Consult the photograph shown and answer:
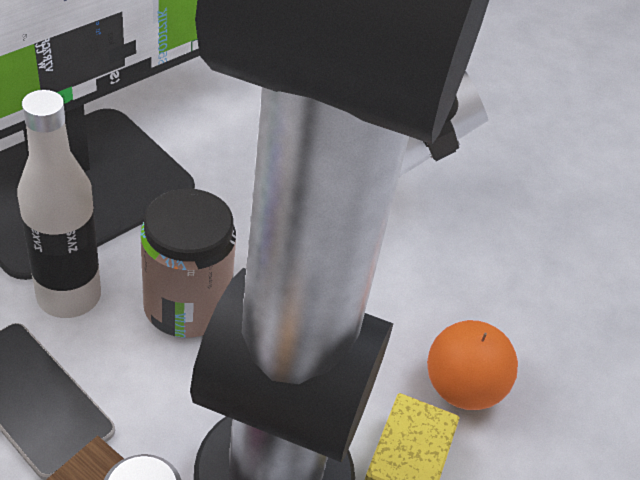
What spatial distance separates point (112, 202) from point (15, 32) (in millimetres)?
216

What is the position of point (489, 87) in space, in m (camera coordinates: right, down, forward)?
(0.217, -0.195, 1.153)

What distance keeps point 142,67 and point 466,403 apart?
0.45 m

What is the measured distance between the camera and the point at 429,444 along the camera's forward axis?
2.451 ft

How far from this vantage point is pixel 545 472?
0.79 m

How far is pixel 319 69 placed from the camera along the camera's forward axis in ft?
1.21

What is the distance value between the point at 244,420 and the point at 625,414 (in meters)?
0.42

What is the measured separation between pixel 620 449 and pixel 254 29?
601mm

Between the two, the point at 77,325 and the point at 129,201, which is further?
the point at 129,201

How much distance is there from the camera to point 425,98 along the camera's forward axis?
1.179 feet

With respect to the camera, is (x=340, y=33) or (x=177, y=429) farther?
(x=177, y=429)

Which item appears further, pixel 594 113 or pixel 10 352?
pixel 594 113

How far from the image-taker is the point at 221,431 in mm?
736

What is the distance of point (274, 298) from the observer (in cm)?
50.7

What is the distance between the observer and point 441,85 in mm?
353

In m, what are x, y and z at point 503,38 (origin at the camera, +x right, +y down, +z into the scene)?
(0.251, -0.275, 1.232)

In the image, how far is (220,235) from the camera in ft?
2.50
